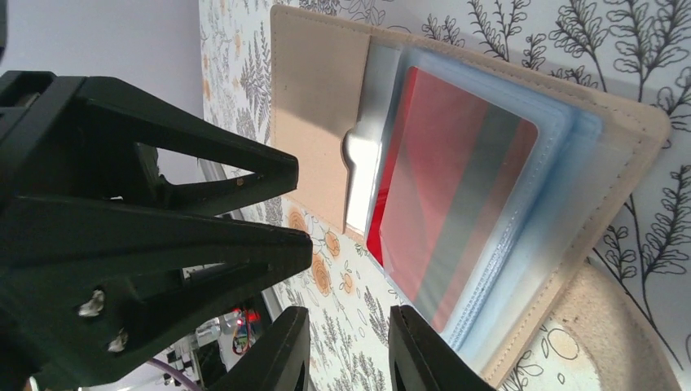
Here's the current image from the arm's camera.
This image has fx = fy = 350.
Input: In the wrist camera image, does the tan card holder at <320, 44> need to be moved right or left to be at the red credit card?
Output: right
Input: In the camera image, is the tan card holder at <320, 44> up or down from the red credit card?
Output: up
